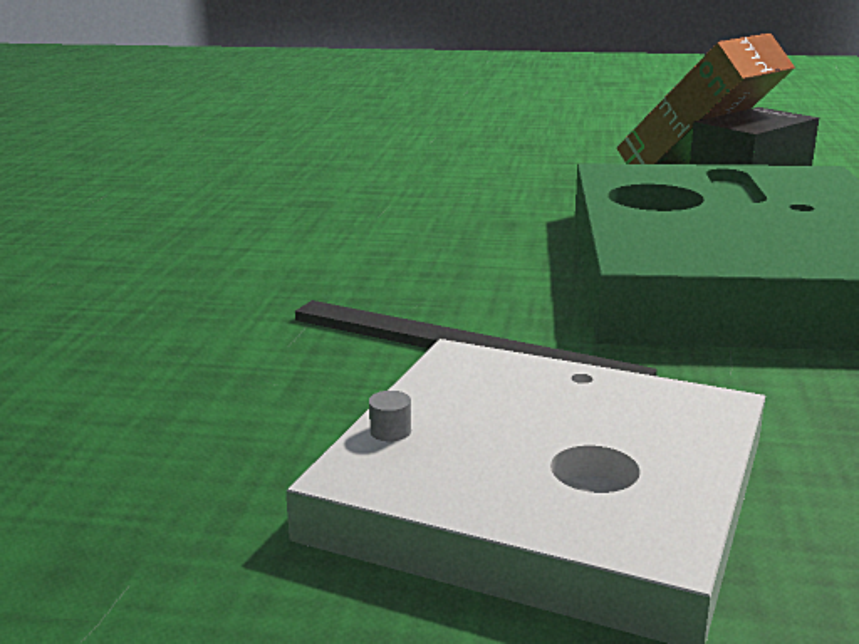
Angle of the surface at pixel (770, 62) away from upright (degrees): 45
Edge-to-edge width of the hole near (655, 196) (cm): 4.8
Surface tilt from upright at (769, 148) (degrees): 0
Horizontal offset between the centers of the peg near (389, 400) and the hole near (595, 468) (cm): 6.6
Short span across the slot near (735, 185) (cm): 2.3
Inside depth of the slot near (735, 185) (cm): 0.7
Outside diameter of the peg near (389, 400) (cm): 1.3
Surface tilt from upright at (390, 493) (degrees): 90
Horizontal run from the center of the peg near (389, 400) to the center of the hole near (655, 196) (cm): 24.5
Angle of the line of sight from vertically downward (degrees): 66
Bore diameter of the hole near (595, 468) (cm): 2.6
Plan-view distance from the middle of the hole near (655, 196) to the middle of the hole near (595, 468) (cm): 24.2
